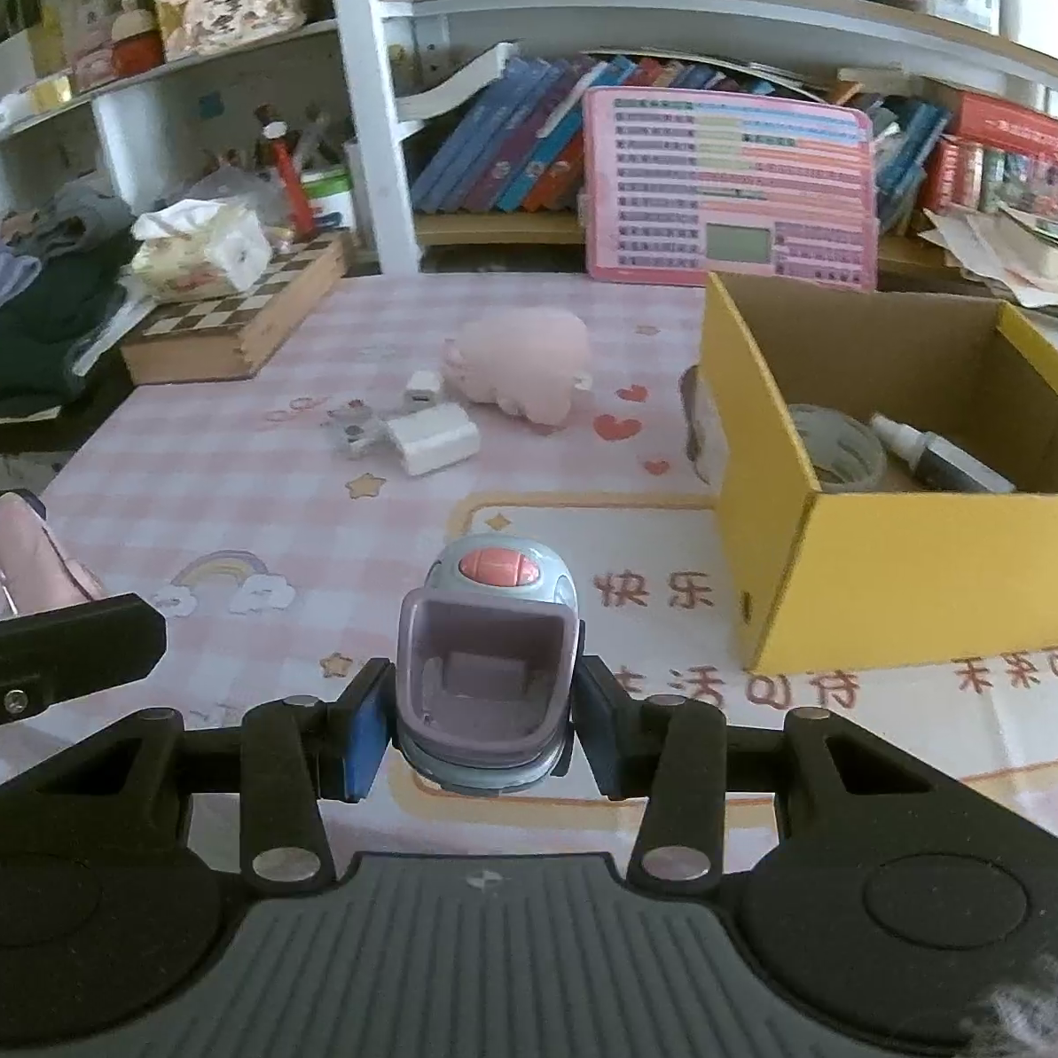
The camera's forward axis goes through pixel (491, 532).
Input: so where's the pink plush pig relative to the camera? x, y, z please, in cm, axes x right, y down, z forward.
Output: (3.2, -10.2, 43.6)
